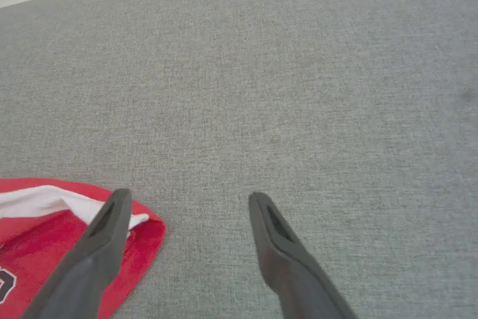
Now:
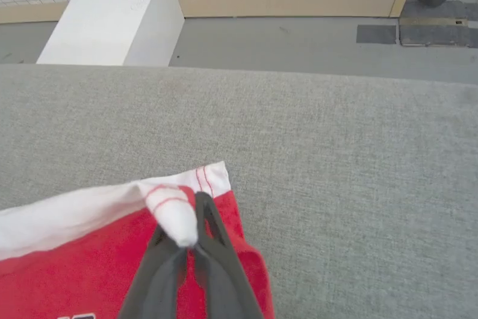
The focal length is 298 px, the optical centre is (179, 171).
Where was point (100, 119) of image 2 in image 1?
[20, 13]
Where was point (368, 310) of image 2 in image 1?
[181, 31]
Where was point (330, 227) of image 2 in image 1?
[161, 10]
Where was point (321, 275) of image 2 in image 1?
[157, 27]
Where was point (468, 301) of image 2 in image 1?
[228, 13]
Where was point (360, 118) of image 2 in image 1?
out of view
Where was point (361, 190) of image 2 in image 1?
out of view
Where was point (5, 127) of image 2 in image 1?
out of view
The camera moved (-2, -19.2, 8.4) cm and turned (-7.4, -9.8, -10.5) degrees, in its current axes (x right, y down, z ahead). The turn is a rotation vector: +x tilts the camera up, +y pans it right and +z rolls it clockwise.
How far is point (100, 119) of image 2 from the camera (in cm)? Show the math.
In image 1: (20, 13)
Lens distortion: small
Without the rotation = (20, 13) rotated by (7.4, 9.8, 10.5) degrees = (104, -50)
Shift in y = -50 - 119 = -169 px
Pixels from centre = -50 - 171 = -221 px
Depth = (focal length * move down - pixels from centre * move ahead) / shift = (298 * (-19.2) - (-221) * 8.4) / (-169) = (-5721.6 - (-1856.4)) / (-169) = -3865.2 / (-169) = 22.9 cm
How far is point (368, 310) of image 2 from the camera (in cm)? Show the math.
In image 1: (181, 31)
Lens distortion: small
Without the rotation = (181, 31) rotated by (7.4, 9.8, 10.5) degrees = (266, -15)
Shift in y = -15 - 310 = -325 px
Pixels from centre = -15 - 171 = -186 px
Depth = (focal length * move down - pixels from centre * move ahead) / shift = (298 * (-19.2) - (-186) * 8.4) / (-325) = (-5721.6 - (-1562.4)) / (-325) = -4159.2 / (-325) = 12.8 cm
